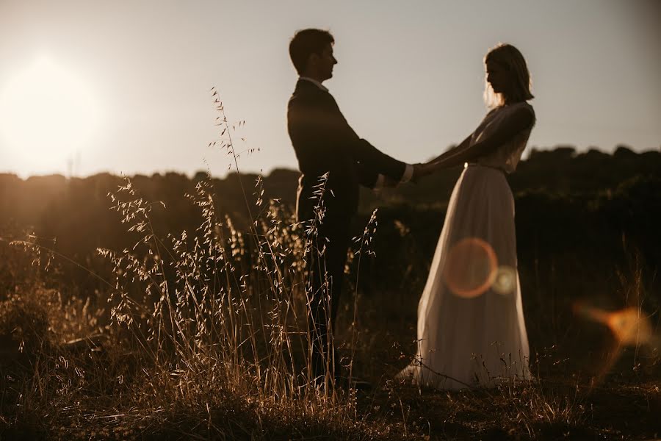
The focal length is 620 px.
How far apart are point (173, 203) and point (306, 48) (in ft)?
18.7

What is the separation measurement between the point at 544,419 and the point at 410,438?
0.71 meters

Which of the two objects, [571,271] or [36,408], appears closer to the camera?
[36,408]

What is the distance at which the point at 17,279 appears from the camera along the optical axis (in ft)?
16.6

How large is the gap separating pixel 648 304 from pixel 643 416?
3.57 metres

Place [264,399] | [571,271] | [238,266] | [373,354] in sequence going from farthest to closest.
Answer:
1. [571,271]
2. [238,266]
3. [373,354]
4. [264,399]

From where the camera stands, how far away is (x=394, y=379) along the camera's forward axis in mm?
3758

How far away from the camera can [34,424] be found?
284 centimetres

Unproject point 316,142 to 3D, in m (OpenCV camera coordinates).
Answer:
(-0.08, -0.47, 3.76)

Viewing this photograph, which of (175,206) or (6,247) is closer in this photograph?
(6,247)

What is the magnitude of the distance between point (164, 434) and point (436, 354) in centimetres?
204

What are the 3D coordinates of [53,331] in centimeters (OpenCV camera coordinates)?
(-206, 83, 457)

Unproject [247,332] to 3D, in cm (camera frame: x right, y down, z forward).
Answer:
(-62, 84, 464)

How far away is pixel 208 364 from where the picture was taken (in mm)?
2939

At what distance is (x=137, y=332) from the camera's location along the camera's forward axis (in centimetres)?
496

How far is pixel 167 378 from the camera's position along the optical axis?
2969 millimetres

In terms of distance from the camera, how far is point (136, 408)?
293 centimetres

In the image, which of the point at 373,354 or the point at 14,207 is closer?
the point at 373,354

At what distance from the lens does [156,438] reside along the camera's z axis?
8.91 ft

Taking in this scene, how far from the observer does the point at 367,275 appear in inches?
320

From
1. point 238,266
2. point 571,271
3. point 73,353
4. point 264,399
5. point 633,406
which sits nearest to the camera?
point 264,399

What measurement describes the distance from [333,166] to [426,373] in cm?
155

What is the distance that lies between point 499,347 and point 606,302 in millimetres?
3574
